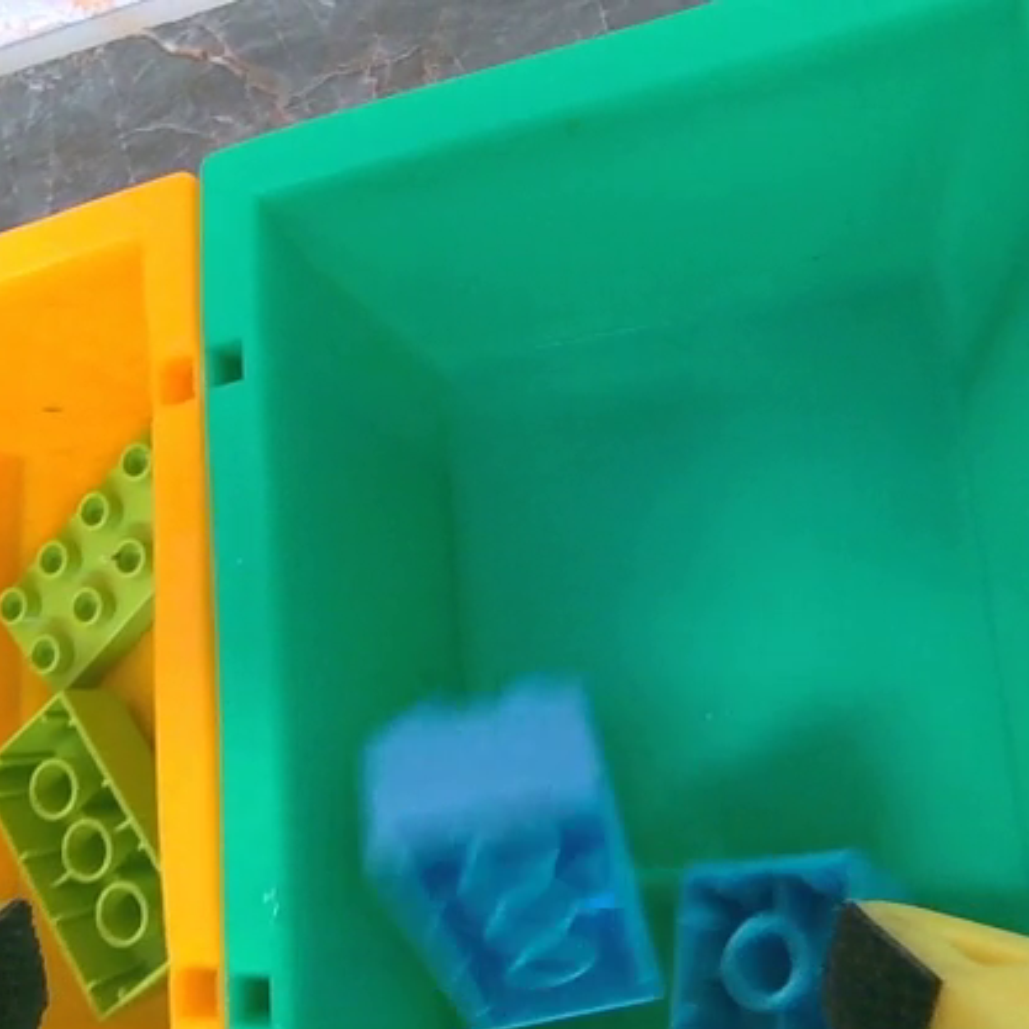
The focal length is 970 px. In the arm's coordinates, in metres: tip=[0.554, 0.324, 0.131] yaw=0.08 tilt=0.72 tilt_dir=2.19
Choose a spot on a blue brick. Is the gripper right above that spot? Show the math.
Blue brick: pixel (504, 852)
Going straight down, the gripper lands at: (582, 870)
Offset right in the image ≈ -0.010 m
Offset up in the image ≈ 0.003 m
Image right, in the arm's axes = (cos(yaw), sin(yaw)) = (cos(0.08), sin(0.08)) = (0.997, 0.080)
Image up, in the arm's axes = (-sin(yaw), cos(yaw)) = (-0.080, 0.997)
Move = offset right × image right + offset up × image up = -0.010 × (0.997, 0.080) + 0.003 × (-0.080, 0.997) = (-0.010, 0.002) m
Target = tip + move = (0.554, 0.324) + (-0.010, 0.002) = (0.544, 0.326) m
Length of the move = √((-0.010)² + 0.002²) = 0.010 m
Lined up (within 0.02 m)? 0.010 < 0.02, so yes
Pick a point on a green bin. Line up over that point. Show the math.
Green bin: pixel (714, 322)
Going straight down, the gripper lands at: (582, 870)
Offset right in the image ≈ 0.018 m
Offset up in the image ≈ 0.099 m
Image right, in the arm's axes = (cos(yaw), sin(yaw)) = (cos(0.08), sin(0.08)) = (0.997, 0.080)
Image up, in the arm's axes = (-sin(yaw), cos(yaw)) = (-0.080, 0.997)
Move = offset right × image right + offset up × image up = 0.018 × (0.997, 0.080) + 0.099 × (-0.080, 0.997) = (0.010, 0.100) m
Target = tip + move = (0.554, 0.324) + (0.010, 0.100) = (0.564, 0.424) m
Length of the move = √(0.010² + 0.100²) = 0.100 m
Already lined up (within 0.02 m)? 0.100 ≥ 0.02, so no
